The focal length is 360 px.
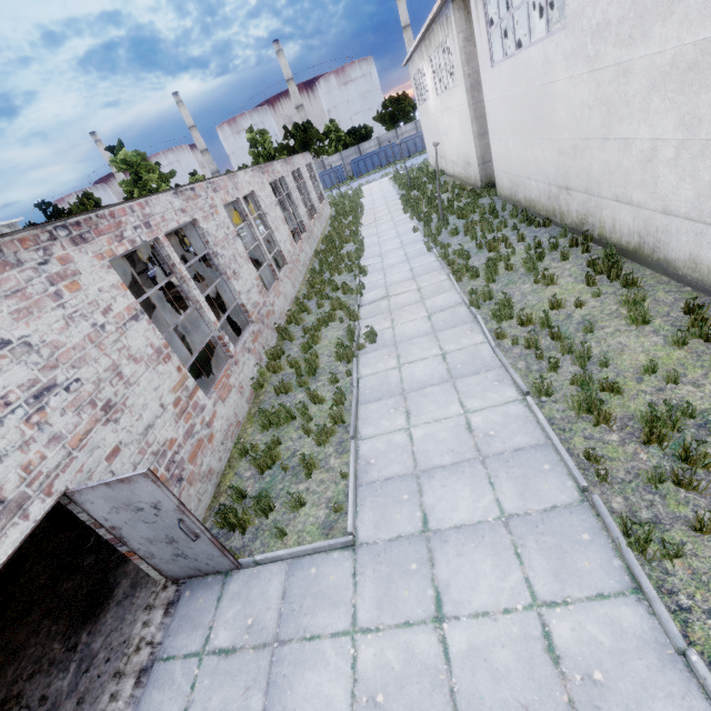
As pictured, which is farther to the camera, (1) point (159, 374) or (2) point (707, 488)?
(1) point (159, 374)

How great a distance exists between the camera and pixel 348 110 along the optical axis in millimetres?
75375

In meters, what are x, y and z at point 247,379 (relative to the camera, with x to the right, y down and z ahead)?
(-2.81, 0.62, 9.23)

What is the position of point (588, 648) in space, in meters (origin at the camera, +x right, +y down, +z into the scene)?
(2.15, 2.70, 3.28)

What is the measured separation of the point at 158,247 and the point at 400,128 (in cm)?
5510

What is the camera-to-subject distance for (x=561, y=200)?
35.3 ft

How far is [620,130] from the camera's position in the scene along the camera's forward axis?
7.46 metres

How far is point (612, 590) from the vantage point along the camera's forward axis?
356 cm

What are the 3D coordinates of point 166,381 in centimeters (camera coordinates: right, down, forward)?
(-342, 47, 643)

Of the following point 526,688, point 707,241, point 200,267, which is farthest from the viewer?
point 200,267

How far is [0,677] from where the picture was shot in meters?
5.02

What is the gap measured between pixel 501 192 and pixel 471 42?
6669mm

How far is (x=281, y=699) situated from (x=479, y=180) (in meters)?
20.9

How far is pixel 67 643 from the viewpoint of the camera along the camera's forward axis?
5090 mm

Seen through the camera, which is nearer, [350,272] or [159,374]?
[159,374]

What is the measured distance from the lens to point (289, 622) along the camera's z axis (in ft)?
14.4

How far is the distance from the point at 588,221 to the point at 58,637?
1396 centimetres

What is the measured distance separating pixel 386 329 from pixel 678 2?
25.0 ft

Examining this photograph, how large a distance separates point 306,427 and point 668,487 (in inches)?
226

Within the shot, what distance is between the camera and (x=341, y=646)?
157 inches

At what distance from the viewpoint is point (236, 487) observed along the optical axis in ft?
20.3

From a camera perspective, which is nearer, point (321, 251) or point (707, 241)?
point (707, 241)

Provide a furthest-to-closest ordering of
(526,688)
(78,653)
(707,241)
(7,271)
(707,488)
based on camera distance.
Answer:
1. (707,241)
2. (78,653)
3. (7,271)
4. (707,488)
5. (526,688)
